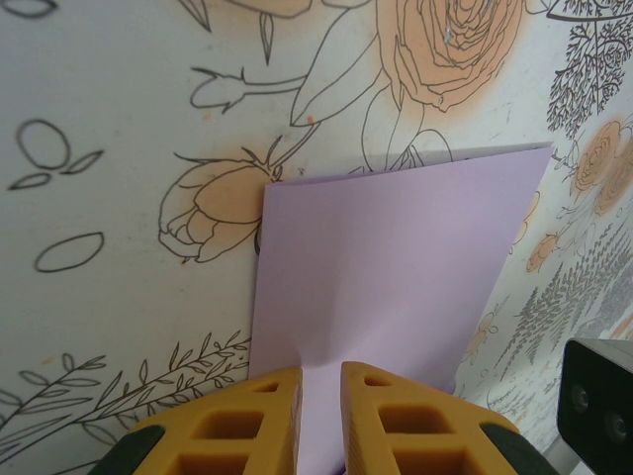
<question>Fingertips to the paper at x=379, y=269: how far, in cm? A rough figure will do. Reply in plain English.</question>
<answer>The paper at x=379, y=269 is located 3 centimeters from the end effector's fingertips.</answer>
